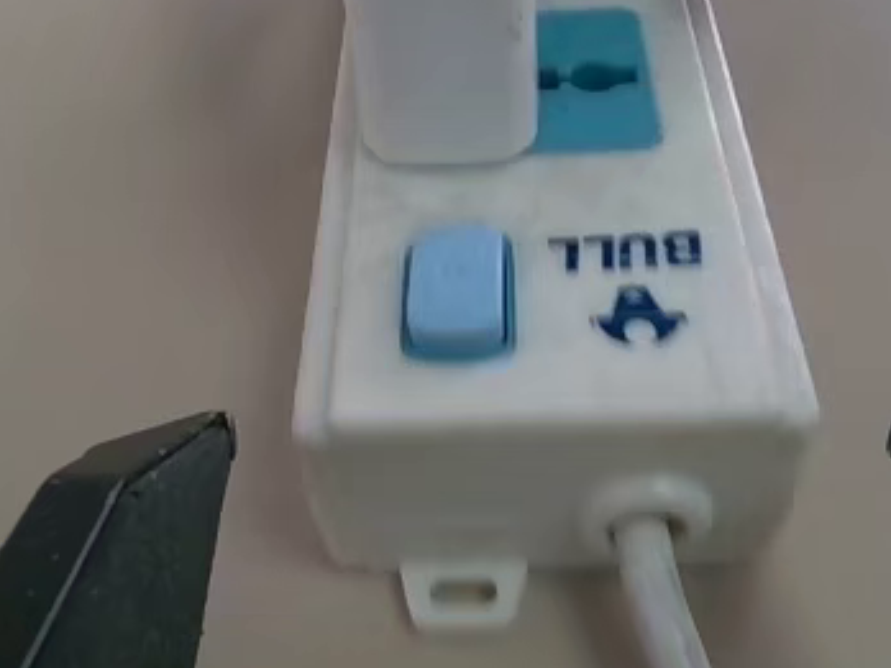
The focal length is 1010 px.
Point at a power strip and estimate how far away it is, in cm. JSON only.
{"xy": [554, 344], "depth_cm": 11.0}
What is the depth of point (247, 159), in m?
0.18
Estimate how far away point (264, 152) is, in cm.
18.5
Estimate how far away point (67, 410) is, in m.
0.15
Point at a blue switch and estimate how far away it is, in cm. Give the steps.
Pixel: (457, 267)
Endpoints: (403, 293), (513, 293)
Size in pixels = 513 - 403 = 110 px
True size ≈ 1.2 cm
Distance from the camera = focal length · true size / size in pixels = 1010 · 1.2 / 110 = 11.0 cm
